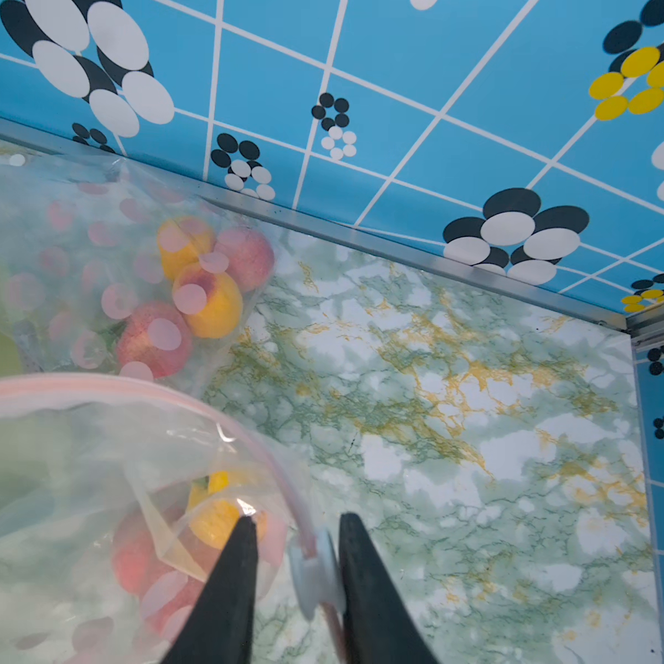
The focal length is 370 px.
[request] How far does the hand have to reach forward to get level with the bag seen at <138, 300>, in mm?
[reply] Still 229 mm.
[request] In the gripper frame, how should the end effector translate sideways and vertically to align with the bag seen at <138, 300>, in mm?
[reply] Shift 129 mm left and 36 mm down.
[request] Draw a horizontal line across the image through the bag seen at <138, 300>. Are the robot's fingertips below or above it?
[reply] The robot's fingertips appear below the bag seen at <138, 300> in the image.
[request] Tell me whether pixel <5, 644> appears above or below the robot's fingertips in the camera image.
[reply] Pixel <5, 644> appears below the robot's fingertips in the camera image.
